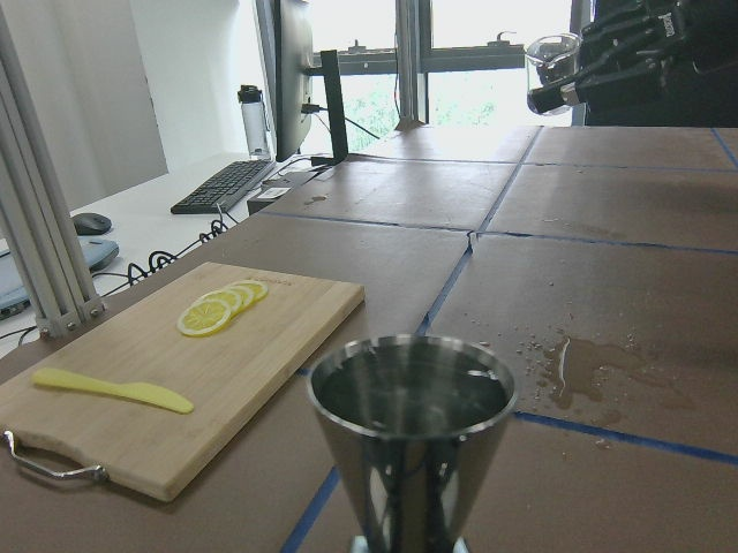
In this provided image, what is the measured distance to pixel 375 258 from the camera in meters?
0.742

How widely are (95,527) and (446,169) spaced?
0.932 m

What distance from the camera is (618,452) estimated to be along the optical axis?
0.399 m

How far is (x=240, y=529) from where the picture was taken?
359 millimetres

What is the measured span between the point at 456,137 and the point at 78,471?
1.210m

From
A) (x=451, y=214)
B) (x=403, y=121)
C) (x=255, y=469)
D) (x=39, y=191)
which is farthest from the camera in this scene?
(x=403, y=121)

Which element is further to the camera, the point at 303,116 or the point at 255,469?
the point at 303,116

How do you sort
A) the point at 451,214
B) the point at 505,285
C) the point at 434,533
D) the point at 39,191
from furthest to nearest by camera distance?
1. the point at 451,214
2. the point at 505,285
3. the point at 39,191
4. the point at 434,533

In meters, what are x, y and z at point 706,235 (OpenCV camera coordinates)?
(0.464, -0.061, 0.738)

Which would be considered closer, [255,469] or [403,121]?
[255,469]

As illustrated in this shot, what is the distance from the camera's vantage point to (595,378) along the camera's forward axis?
0.478 meters

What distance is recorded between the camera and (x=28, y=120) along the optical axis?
522mm

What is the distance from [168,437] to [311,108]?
1083 millimetres

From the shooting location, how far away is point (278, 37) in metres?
1.040

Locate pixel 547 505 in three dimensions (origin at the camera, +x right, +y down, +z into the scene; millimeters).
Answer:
(120, 152, 361)

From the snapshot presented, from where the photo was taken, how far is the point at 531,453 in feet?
1.324

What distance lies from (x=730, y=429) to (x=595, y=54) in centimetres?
33.3

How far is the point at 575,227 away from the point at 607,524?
0.533 meters

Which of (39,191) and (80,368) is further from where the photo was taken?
(39,191)

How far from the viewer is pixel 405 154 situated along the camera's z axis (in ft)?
4.165

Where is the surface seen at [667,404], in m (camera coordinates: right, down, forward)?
(0.244, 0.103, 0.440)

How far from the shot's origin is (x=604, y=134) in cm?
132.8

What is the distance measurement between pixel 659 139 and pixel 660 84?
95.7cm
